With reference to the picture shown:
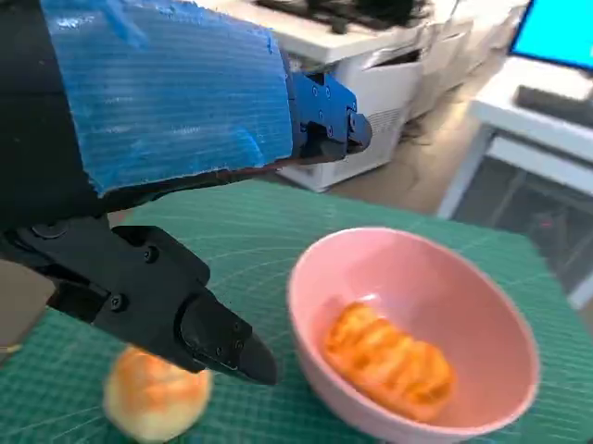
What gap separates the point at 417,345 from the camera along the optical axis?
30.6 cm

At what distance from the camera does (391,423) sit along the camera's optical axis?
0.22 metres

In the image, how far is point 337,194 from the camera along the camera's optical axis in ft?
5.83

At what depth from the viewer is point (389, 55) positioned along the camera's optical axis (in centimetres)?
164.9

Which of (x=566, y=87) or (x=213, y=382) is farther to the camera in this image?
(x=566, y=87)

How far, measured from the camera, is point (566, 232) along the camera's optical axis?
4.192 ft

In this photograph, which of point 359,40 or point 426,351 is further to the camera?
point 359,40

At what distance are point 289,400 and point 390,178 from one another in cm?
181.8

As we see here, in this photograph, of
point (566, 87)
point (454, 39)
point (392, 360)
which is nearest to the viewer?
point (392, 360)

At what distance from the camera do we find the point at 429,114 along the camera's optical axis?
291.5cm

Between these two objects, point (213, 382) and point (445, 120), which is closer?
point (213, 382)

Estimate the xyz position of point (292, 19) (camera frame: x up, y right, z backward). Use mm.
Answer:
(804, -12, -1418)

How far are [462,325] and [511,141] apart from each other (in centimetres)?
83.3

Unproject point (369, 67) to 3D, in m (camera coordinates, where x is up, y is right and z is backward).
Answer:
(0.664, 0.312, -1.526)

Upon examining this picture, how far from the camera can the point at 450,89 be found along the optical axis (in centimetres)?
340.9

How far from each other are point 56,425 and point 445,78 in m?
3.18

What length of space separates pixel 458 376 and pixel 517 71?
1.36 metres

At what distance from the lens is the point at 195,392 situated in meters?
0.27

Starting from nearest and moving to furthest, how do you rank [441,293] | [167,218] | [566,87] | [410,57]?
[441,293], [167,218], [566,87], [410,57]

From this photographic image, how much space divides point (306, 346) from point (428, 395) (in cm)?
11.4

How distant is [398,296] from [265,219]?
205 mm

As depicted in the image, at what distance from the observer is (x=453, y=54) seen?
2714 millimetres

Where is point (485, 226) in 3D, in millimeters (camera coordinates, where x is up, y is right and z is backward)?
(-8, 761, -1443)
